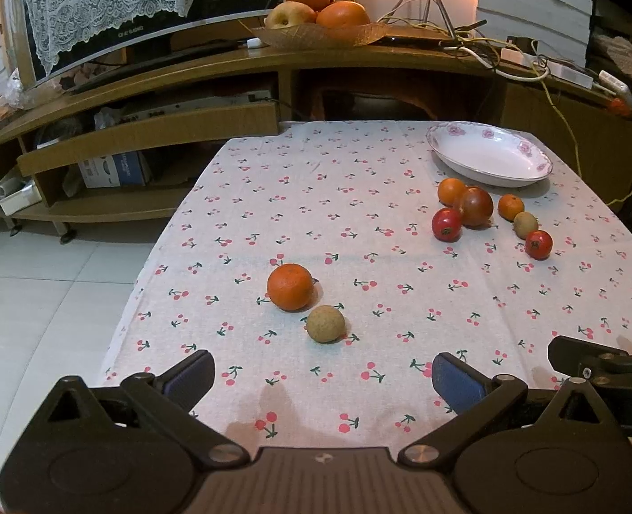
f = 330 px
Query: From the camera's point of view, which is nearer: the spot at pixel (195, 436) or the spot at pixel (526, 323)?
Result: spot at pixel (195, 436)
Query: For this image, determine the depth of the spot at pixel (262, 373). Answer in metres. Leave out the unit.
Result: 0.209
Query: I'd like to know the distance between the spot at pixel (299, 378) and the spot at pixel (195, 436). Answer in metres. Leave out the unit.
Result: 0.150
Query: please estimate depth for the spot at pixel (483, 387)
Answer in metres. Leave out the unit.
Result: 0.090
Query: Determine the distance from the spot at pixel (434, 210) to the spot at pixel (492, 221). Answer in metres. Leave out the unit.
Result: 0.067
